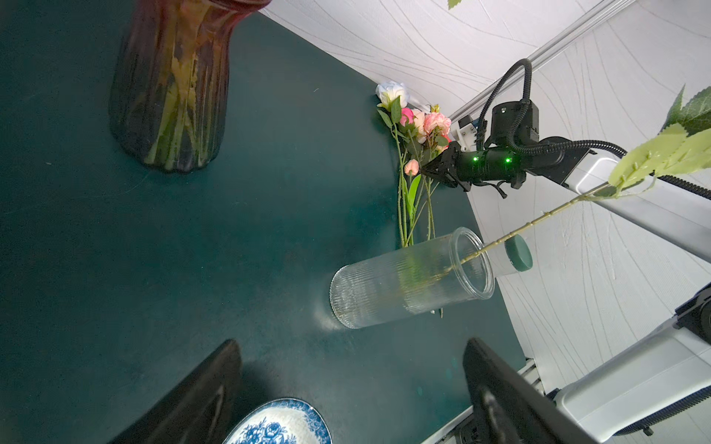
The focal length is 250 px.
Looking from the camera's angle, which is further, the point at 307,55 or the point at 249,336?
the point at 307,55

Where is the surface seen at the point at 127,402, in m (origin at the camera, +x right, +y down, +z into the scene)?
(-0.187, 0.147, 0.207)

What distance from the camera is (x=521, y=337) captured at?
0.690m

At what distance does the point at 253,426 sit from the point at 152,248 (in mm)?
188

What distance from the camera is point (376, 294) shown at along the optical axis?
0.984ft

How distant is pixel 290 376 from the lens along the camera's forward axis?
289mm

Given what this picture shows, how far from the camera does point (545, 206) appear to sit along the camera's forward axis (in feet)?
2.221

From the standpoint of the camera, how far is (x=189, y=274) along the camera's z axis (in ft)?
0.867

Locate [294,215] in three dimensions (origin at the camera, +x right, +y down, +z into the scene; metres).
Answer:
(-0.086, 0.001, 0.369)

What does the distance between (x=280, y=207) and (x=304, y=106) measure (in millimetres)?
208

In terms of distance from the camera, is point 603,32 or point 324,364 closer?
point 324,364

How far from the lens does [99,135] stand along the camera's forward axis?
0.848ft

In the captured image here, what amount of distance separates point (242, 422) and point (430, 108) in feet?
2.794

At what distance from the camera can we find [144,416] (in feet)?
0.198

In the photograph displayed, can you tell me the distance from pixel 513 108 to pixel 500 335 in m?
0.489

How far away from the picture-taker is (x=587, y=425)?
1.093 feet

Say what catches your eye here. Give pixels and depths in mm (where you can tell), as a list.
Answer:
- green-lidded jar (518, 251): 579 mm
- clear ribbed vase (407, 276)
- dark vase (172, 84): 211 mm
